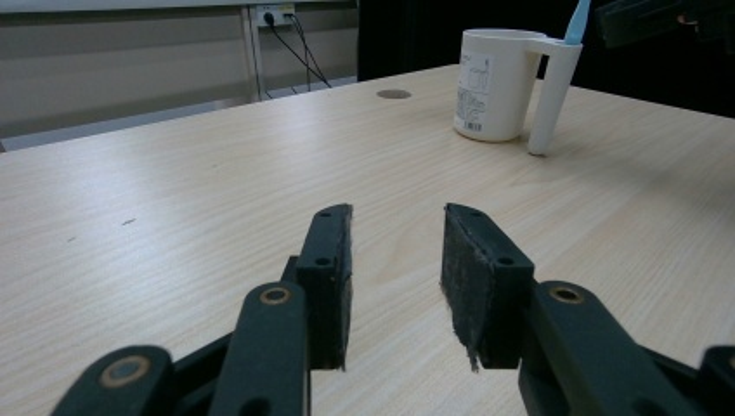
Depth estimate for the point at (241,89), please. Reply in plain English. The point at (241,89) appears at a camera distance of 1.657m.
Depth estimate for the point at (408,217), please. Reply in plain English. The point at (408,217) appears at a camera distance of 0.262m.
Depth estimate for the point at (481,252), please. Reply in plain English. The point at (481,252) appears at a camera distance of 0.080m.
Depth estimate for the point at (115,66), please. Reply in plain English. The point at (115,66) appears at a camera distance of 1.348m.
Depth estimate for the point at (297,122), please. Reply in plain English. The point at (297,122) appears at a camera distance of 0.424m.
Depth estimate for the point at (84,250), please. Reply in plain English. The point at (84,250) appears at a camera distance of 0.226m.
